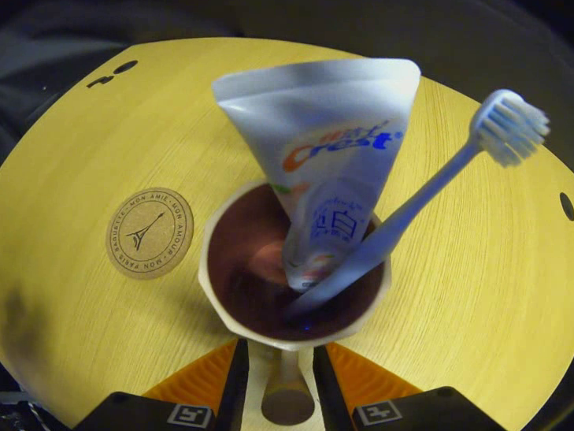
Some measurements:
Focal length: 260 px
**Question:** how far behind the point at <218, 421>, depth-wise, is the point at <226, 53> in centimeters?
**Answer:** Around 26.7 centimetres

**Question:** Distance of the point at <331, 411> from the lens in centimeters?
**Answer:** Around 6.8 centimetres

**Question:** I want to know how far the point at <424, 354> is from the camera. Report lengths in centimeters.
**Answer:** Around 15.1 centimetres

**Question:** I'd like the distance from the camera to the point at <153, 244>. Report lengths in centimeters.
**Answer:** Around 19.2 centimetres

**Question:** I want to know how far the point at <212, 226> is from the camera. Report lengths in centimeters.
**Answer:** Around 10.3 centimetres

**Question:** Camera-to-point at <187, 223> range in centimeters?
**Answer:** Around 20.0 centimetres

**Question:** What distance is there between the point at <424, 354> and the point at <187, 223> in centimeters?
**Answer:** Around 23.2 centimetres

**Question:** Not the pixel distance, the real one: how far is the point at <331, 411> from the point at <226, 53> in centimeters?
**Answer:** Around 47.4 centimetres

